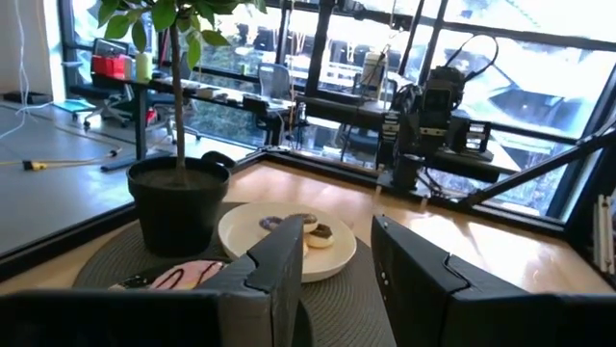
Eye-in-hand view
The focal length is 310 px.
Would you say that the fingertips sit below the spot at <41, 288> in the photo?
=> no
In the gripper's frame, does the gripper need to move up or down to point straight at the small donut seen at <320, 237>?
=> down
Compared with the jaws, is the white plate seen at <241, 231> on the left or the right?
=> left
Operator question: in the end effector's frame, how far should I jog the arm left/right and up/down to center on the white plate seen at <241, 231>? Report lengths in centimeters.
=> left 11.3 cm; down 17.6 cm
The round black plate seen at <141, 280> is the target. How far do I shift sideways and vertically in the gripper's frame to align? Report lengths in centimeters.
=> left 17.0 cm; down 13.6 cm
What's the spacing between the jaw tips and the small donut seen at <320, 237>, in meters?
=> roughly 0.347 m
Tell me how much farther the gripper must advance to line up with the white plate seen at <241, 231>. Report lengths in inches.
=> roughly 12.0 in
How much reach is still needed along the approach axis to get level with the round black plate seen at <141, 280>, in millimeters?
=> roughly 144 mm
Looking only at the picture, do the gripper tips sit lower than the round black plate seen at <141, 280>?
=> no
